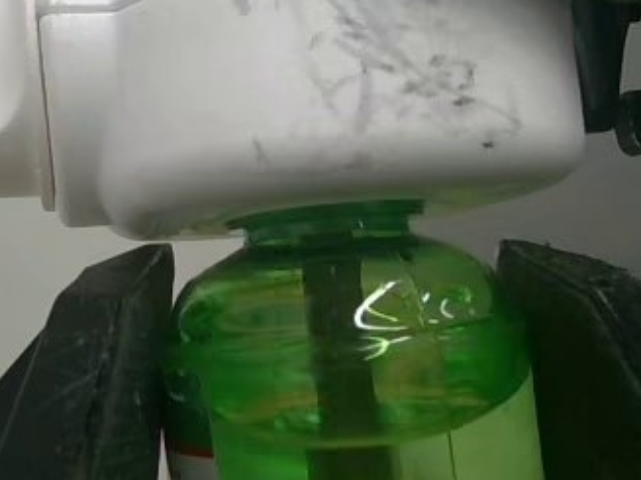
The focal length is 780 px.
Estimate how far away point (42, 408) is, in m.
0.065
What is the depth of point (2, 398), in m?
0.067
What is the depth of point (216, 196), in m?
0.076
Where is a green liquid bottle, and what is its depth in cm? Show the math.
Location: (355, 447)
Edges: (165, 427), (532, 390)
Apparent span = sqrt((532 - 165)**2 + (427 - 390)**2) = 369 px
Real span ~ 3.8 cm
Depth = focal length * real span / apparent span = 780 * 3.8 / 369 = 8.0 cm
